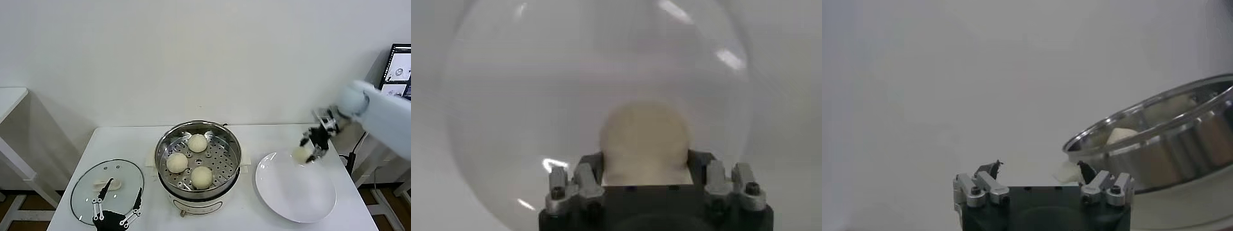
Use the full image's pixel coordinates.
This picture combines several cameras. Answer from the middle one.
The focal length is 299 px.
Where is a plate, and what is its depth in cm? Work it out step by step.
Location: (530, 77)
Edges: (449, 128), (733, 26)
Span in the image = √((733 − 449)² + (128 − 26)²) = 302 px
Physical span ≈ 31.8 cm
Distance = focal length × physical span / span in the image = 299 × 31.8 / 302 = 31.5 cm
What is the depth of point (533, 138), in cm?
32.0
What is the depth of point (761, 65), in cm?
35.4
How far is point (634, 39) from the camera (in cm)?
33.4
